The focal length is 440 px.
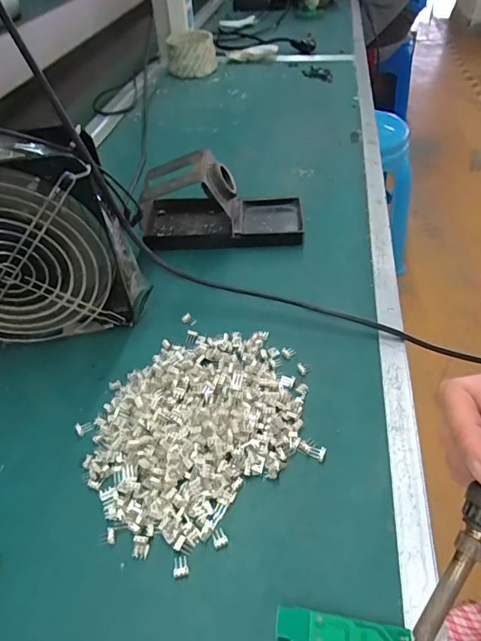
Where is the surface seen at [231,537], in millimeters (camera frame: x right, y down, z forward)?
(-5, 121, 244)

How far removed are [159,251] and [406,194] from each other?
1297 mm

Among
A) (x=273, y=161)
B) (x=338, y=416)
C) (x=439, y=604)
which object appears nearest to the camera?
(x=439, y=604)

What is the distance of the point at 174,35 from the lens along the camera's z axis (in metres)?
0.88

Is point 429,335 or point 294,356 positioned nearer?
point 294,356

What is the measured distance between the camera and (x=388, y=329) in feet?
1.11

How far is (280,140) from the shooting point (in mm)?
619

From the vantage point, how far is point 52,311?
1.110ft

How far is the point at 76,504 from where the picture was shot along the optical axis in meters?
0.26

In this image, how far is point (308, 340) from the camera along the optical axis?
0.35 meters

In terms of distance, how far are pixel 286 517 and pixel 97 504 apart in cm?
11.2

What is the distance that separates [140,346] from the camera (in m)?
0.35

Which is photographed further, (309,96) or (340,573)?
(309,96)

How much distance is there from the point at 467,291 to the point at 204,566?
1639 mm

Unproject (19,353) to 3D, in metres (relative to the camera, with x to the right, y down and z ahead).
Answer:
(-0.175, 0.026, 0.348)

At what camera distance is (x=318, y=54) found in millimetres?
899

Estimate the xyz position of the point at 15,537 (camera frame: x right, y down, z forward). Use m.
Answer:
(-0.128, 0.123, 0.250)

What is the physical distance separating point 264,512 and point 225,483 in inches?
1.11

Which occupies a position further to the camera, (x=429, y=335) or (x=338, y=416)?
(x=429, y=335)

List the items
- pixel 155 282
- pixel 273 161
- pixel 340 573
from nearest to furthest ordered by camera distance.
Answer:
pixel 340 573 < pixel 155 282 < pixel 273 161

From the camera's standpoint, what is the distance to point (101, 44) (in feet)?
2.74

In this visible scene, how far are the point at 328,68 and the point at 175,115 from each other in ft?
1.10

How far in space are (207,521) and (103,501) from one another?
0.06m
